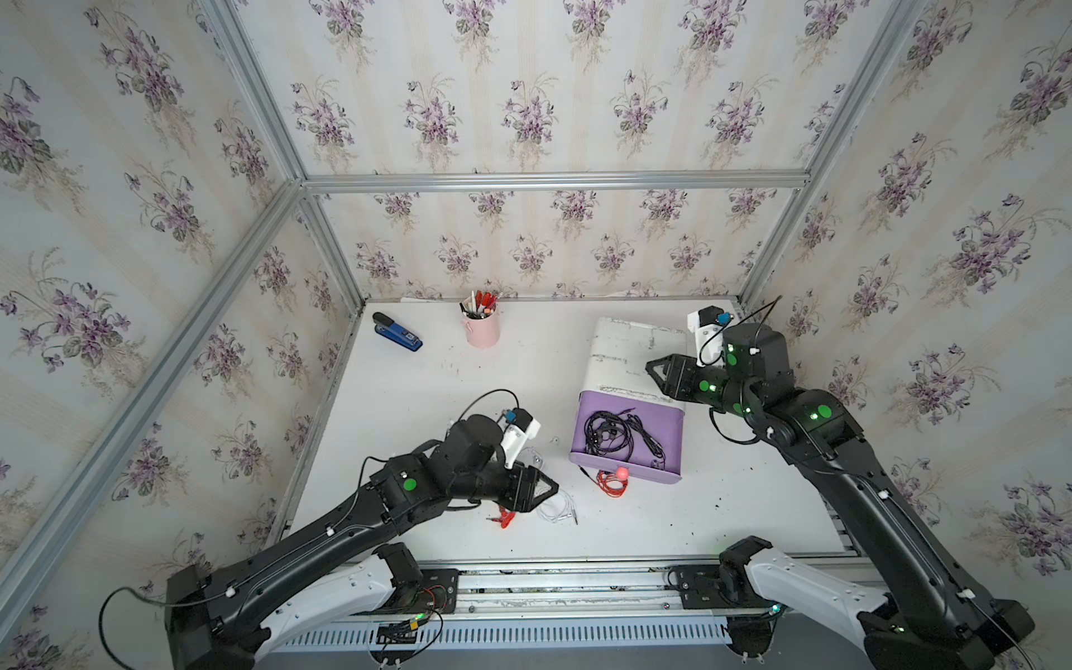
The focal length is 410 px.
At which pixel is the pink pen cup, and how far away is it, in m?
(481, 334), 1.123 m
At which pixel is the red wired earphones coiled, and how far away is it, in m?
(615, 484), 0.880 m
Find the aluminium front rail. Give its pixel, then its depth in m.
(491, 588), 0.763 m
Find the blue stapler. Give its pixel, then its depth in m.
(386, 327), 1.118 m
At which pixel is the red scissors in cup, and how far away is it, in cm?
(486, 300), 106.2 cm
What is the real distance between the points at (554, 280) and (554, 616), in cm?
83.4
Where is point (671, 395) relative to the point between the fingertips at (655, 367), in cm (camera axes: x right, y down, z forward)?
-0.6, 3.3, -10.4
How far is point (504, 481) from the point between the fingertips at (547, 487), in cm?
11.1
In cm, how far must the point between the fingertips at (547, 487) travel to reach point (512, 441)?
11.2
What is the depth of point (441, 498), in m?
0.519
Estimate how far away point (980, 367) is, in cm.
63.4
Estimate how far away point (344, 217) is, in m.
1.047
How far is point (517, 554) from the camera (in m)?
0.793
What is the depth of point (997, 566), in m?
0.610
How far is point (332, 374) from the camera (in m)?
1.119
